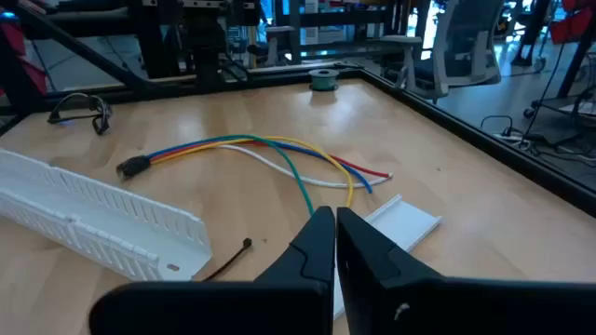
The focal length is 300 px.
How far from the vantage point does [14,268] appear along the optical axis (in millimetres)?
272

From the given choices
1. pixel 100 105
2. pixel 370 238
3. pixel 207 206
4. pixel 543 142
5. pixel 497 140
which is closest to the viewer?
pixel 370 238

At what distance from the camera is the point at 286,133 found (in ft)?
1.725

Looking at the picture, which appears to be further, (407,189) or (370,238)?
(407,189)

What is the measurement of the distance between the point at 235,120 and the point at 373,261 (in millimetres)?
545

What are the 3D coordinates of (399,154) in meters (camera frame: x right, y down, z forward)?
(0.152, -0.023, 0.472)

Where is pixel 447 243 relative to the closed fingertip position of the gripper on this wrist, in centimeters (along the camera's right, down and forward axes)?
(13.4, 5.6, 19.3)

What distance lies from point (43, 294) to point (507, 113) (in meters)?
3.075

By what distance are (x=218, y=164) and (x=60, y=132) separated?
0.327 m

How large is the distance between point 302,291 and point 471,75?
215.5 cm

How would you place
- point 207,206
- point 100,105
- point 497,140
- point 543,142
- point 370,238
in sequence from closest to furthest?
point 370,238, point 207,206, point 497,140, point 100,105, point 543,142

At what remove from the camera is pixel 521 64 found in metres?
3.784

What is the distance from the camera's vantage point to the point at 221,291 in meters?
0.036

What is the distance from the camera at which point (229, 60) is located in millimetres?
696

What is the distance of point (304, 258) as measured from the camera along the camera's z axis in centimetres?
6.9

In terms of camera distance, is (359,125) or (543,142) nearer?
(359,125)

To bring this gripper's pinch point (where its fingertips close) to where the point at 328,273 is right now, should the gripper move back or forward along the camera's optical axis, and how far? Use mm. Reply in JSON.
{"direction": "back", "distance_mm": 46}

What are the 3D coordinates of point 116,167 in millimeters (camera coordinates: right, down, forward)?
(-250, -1, 406)

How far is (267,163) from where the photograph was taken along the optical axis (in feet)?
1.418

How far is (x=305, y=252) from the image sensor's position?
71 mm

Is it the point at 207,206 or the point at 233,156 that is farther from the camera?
the point at 233,156

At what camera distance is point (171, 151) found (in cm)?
45.9

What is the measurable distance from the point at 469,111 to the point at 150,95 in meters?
2.668

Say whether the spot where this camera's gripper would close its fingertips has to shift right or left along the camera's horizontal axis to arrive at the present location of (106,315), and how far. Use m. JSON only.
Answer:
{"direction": "left", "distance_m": 0.034}

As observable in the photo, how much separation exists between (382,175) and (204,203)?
0.232 metres

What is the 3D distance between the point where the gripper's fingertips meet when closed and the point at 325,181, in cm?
29.1

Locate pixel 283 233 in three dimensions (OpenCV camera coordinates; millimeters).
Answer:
(-19, 67, 314)
